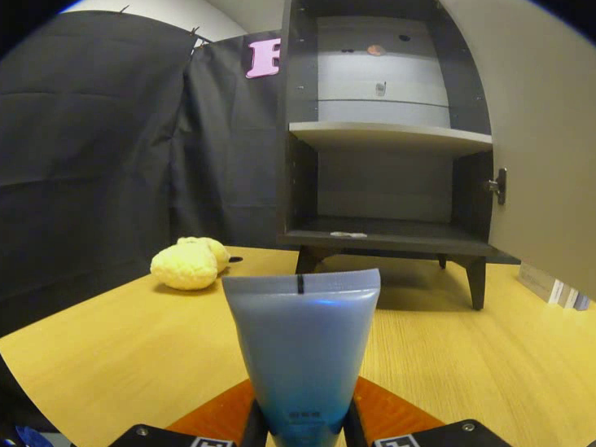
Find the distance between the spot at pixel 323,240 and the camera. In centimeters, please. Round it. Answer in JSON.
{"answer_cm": 39}
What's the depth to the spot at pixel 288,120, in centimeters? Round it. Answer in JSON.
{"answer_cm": 40}
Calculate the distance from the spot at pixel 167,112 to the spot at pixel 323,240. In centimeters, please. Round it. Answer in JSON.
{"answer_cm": 99}
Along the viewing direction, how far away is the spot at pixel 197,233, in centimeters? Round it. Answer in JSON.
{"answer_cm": 96}
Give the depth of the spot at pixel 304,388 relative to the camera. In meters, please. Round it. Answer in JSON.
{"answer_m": 0.08}
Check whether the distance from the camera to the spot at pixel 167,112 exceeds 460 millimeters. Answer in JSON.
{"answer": true}
